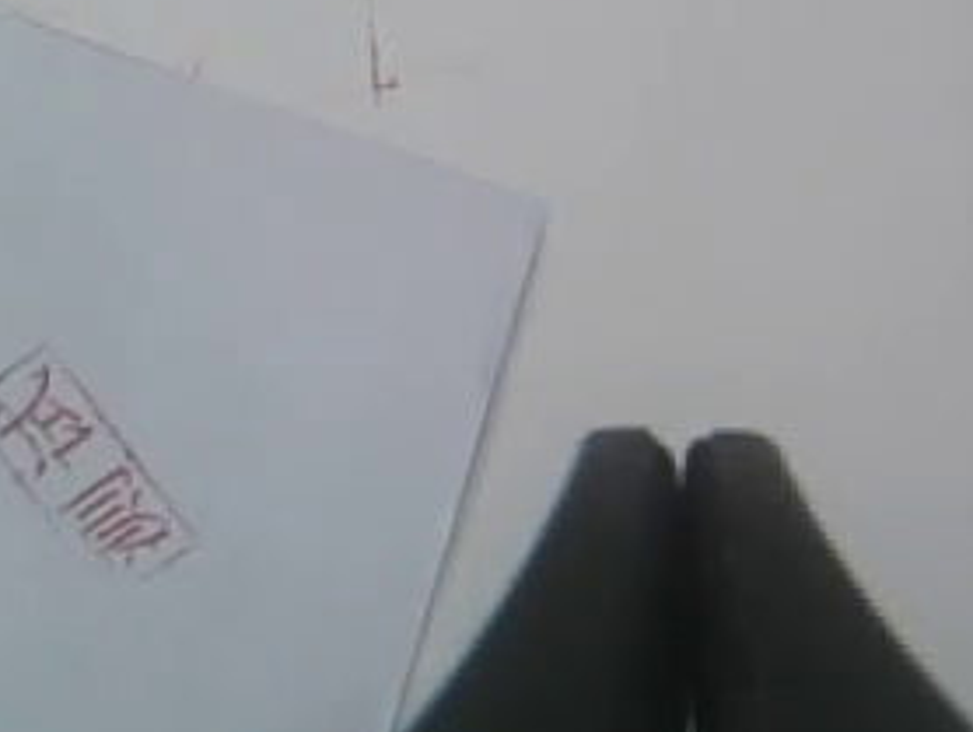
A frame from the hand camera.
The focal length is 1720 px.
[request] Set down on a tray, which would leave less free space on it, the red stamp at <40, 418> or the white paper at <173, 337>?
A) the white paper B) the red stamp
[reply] A)
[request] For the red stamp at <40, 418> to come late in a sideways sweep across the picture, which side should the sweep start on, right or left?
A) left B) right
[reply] B)
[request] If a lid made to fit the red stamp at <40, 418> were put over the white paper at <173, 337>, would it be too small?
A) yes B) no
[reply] A)
